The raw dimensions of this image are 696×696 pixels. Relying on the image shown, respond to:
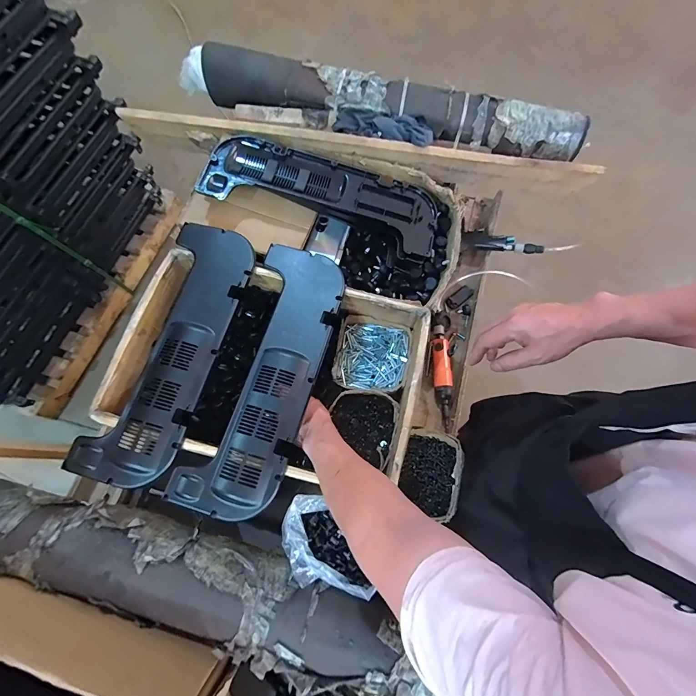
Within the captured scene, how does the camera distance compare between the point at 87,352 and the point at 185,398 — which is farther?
the point at 87,352

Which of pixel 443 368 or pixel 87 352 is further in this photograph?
pixel 87 352

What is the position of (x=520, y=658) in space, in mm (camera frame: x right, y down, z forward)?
(108, 194, 222)

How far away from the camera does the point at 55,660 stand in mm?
411

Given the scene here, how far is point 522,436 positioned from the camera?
55.8 cm

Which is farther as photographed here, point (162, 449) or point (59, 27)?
point (59, 27)

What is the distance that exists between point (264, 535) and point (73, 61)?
1.48m

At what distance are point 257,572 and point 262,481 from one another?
12.8cm

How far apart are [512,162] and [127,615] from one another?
3.520 feet

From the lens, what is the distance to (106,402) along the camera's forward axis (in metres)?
0.59

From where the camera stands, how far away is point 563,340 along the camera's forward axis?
44.8 cm

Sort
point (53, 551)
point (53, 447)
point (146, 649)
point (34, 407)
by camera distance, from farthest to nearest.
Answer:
point (34, 407), point (53, 447), point (53, 551), point (146, 649)

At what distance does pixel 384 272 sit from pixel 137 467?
23.04 inches

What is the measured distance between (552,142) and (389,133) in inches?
14.88

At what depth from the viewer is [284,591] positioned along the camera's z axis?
51.0cm

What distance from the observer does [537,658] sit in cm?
21.6

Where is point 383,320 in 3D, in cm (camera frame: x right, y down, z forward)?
(7.5, -5.9, 74.7)

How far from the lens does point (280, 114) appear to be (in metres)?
0.87

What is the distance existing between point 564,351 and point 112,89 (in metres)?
2.66

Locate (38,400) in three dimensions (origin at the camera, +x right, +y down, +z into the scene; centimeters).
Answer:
(-113.6, 19.1, 130.3)

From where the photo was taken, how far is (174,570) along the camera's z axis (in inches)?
19.96

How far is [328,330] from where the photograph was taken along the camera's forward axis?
630 mm

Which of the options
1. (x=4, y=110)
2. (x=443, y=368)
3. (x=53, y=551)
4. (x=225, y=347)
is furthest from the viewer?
(x=4, y=110)
